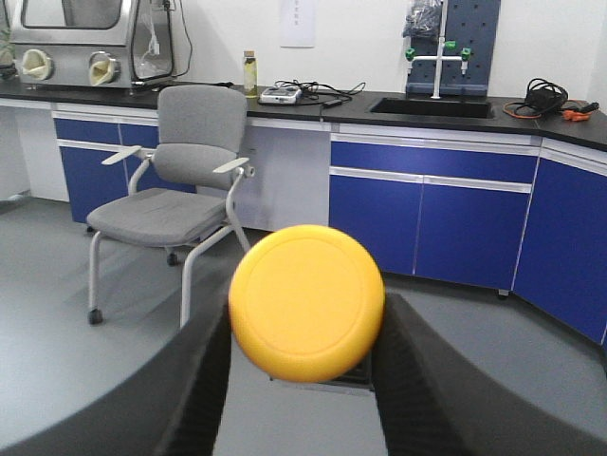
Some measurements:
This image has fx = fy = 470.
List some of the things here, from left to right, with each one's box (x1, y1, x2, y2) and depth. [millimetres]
- blue cabinet: [53, 113, 195, 223]; 2355 mm
- gray office chair: [87, 86, 254, 327]; 1988 mm
- yellow bottle: [244, 50, 258, 98]; 2250 mm
- white electronic device: [258, 86, 302, 104]; 2140 mm
- white paper: [279, 0, 316, 48]; 2497 mm
- blue cabinet: [329, 135, 538, 290]; 1902 mm
- black sink: [370, 98, 492, 119]; 2207 mm
- white lab faucet: [405, 0, 471, 99]; 2187 mm
- blue drying rack: [406, 0, 500, 96]; 2206 mm
- coiled black cable: [504, 78, 568, 119]; 1906 mm
- blue cabinet: [515, 152, 607, 343]; 1734 mm

